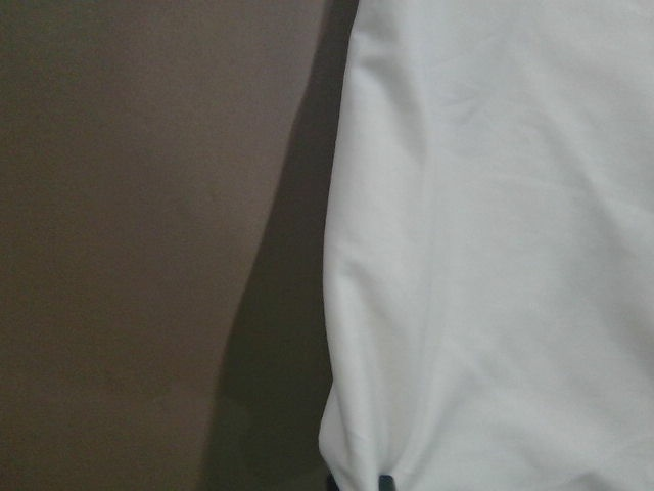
<question>In terms of distance from the camera, does pixel (620,271) exceed pixel (166,39)? True or false?</question>
<answer>True</answer>
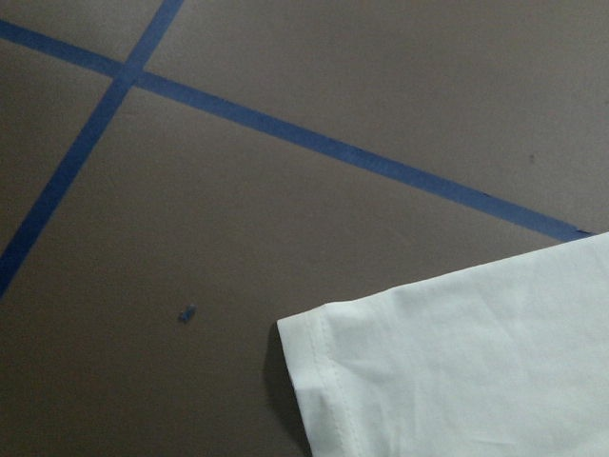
<question>In terms of distance from the camera, does pixel (503,144) exceed pixel (278,305)? True or false?</question>
<answer>True</answer>
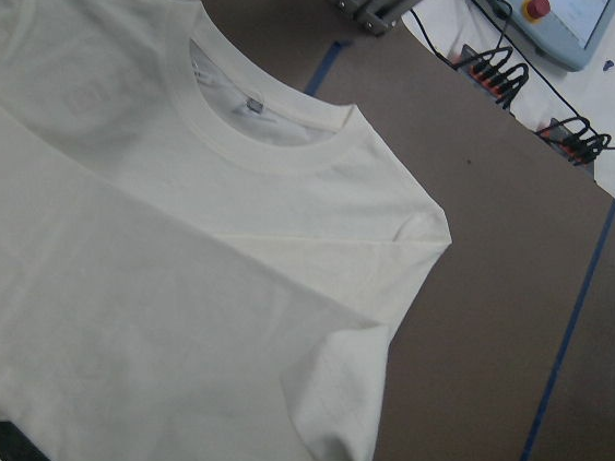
<question>In terms of distance from the camera, does pixel (3,228) exceed pixel (275,32)? True or false?</question>
<answer>False</answer>
